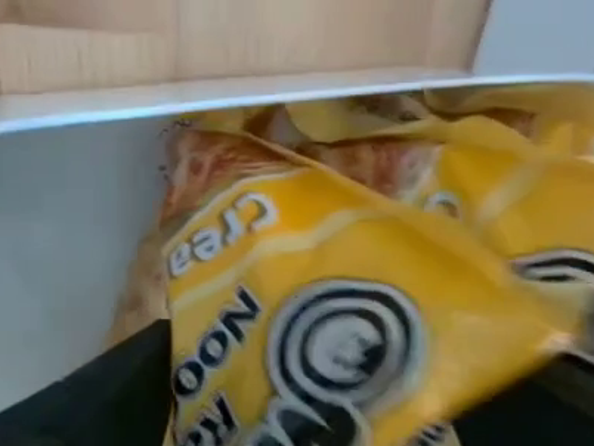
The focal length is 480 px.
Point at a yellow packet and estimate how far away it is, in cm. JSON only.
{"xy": [359, 322], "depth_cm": 7.4}
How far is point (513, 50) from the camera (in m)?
0.17
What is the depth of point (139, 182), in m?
0.15
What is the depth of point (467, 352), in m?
0.07
